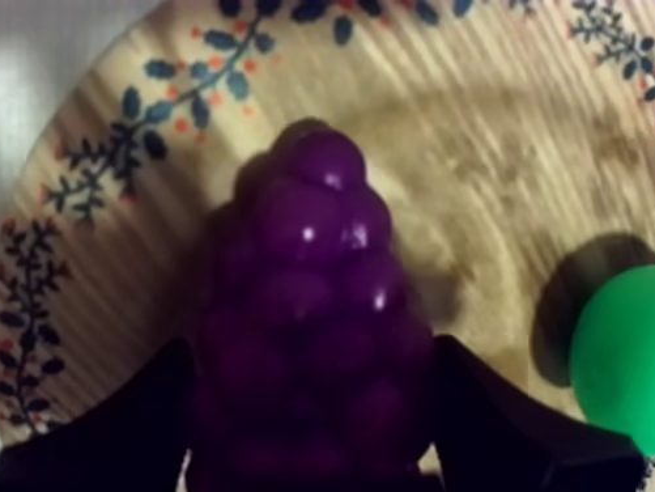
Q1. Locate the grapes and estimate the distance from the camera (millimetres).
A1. column 310, row 316, 107 millimetres

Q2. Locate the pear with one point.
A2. No pear in this image

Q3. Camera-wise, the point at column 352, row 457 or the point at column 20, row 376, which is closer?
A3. The point at column 352, row 457

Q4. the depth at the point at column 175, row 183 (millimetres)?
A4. ~128 millimetres

